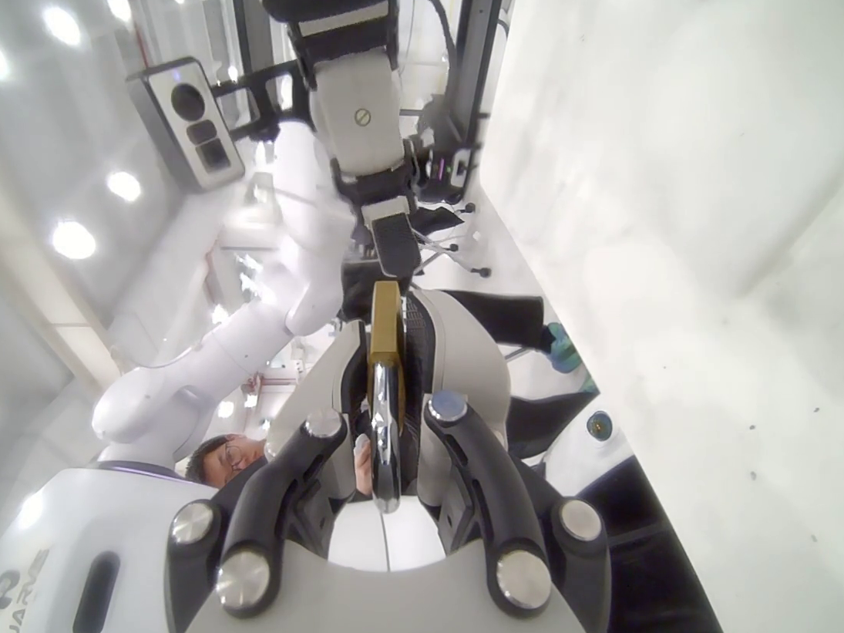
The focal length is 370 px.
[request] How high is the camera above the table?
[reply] It's 17.2cm up.
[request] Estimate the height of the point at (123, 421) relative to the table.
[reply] Its height is 47.9cm.
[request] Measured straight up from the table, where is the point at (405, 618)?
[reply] Its height is 16.7cm.
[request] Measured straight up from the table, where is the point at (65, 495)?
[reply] Its height is 47.7cm.
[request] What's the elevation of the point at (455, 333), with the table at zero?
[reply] Its height is 14.5cm.
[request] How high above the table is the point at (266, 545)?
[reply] Its height is 18.9cm.
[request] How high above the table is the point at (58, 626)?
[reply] Its height is 42.5cm.
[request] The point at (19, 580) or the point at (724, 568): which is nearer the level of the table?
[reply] The point at (724, 568) is lower.
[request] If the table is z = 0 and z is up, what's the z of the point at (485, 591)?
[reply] Its height is 15.3cm.
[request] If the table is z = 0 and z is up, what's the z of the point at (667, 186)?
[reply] Its height is 0.0cm.
